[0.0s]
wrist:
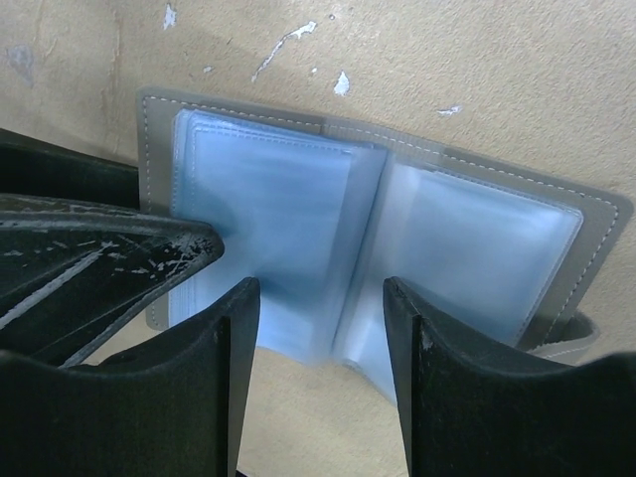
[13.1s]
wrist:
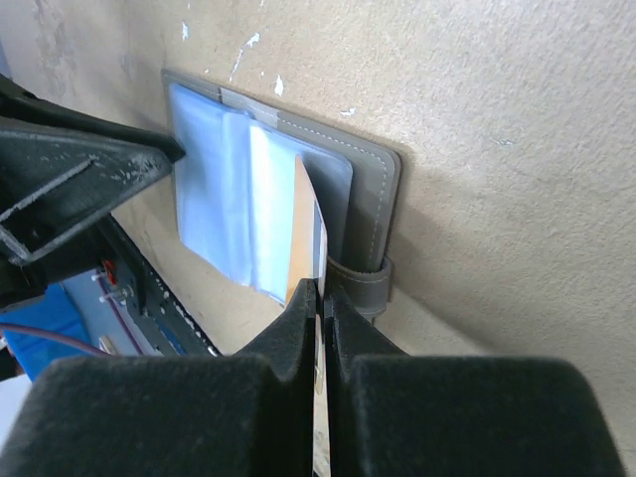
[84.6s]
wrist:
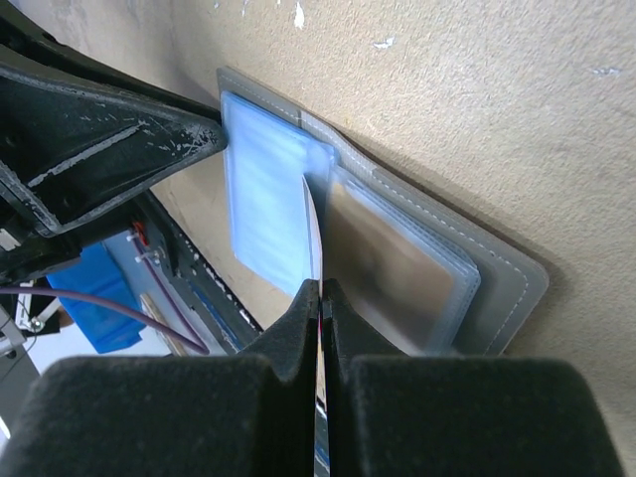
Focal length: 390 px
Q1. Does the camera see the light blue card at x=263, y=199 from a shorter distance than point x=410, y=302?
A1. No

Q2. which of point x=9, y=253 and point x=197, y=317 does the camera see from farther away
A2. point x=197, y=317

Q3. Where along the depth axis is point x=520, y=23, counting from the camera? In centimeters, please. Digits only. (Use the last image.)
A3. 8.0

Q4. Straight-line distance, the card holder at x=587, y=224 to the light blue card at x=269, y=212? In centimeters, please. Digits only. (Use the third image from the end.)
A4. 10.3

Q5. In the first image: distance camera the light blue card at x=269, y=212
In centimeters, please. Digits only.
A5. 13.3

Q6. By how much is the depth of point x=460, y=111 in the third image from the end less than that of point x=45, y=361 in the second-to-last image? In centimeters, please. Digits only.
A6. 61.8

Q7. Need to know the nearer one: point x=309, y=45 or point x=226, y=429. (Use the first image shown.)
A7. point x=226, y=429

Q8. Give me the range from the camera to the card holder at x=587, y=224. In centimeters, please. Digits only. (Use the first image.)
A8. 12.4

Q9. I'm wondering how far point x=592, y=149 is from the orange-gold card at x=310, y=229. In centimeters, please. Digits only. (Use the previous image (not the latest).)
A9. 8.8

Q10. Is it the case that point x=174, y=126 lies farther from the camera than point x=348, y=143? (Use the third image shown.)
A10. Yes

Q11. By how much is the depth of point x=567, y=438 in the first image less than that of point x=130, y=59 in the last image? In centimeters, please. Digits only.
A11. 21.5

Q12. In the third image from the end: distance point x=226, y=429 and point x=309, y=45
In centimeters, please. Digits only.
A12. 12.0

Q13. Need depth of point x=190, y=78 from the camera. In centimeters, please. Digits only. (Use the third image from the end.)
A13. 15.0

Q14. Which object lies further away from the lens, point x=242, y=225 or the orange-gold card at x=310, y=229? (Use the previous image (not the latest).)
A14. point x=242, y=225

